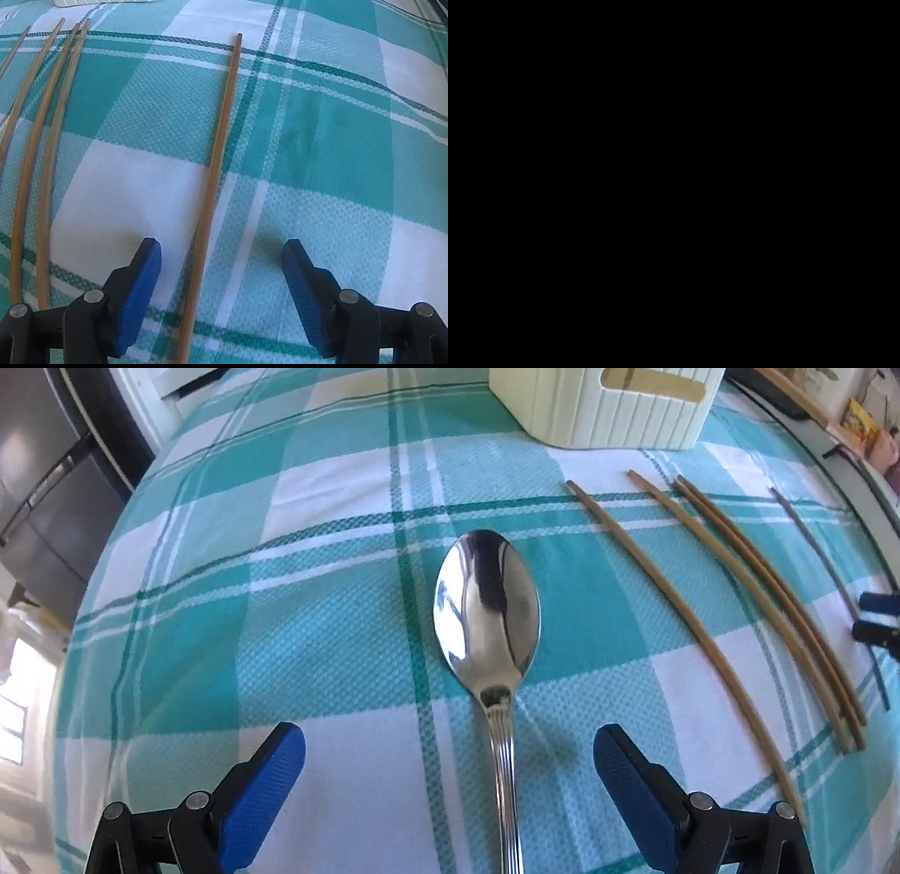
Depth of point (185,311) from the viewer? Reply in plain English.
Answer: As far as I can tell, point (185,311) is 11.3 cm from the camera.
Find the distance between the lone chopstick at (216,176) and the camera. Reply in plain English.
Answer: In this image, the depth of the lone chopstick at (216,176) is roughly 13.9 cm.
Need depth of point (431,61) from the camera. Reply in plain English.
Answer: Looking through the camera, point (431,61) is about 18.4 cm away.
Need to know the nearer one: point (378,15) or point (401,261). Reply in plain English.
Answer: When point (378,15) and point (401,261) are compared by distance to the camera, the closer is point (401,261).
